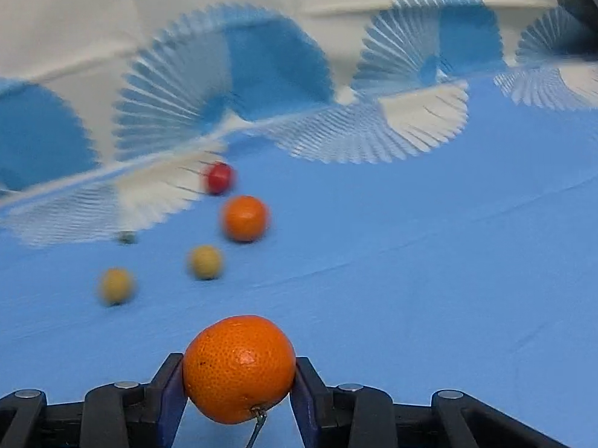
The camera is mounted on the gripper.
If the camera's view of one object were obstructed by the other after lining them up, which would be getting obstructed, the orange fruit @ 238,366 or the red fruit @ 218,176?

the red fruit

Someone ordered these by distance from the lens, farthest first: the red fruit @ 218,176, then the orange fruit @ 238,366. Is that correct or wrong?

correct

